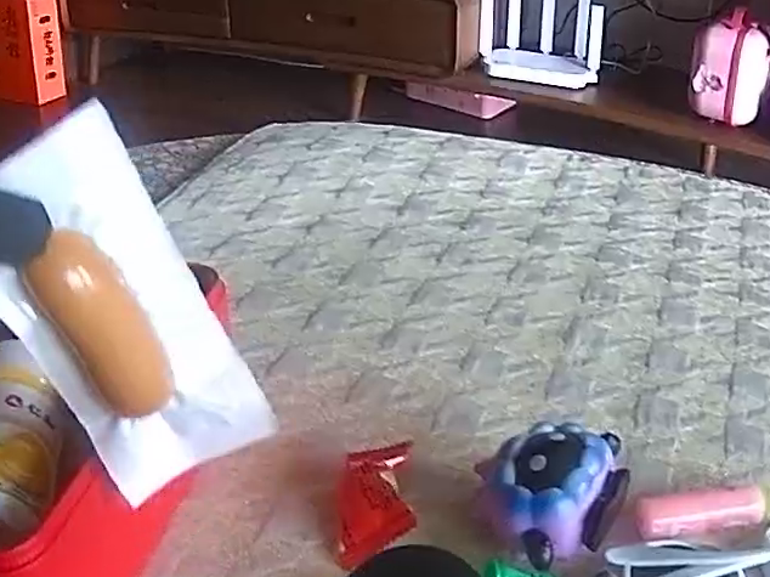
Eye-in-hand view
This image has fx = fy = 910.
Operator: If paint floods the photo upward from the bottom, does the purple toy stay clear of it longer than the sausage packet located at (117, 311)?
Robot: no
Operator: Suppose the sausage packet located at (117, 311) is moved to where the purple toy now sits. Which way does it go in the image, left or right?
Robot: right
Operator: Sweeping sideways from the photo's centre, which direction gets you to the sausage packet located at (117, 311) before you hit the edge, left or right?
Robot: left
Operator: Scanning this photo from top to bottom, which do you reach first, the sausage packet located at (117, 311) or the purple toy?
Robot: the sausage packet
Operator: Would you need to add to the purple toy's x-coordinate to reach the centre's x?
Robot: no
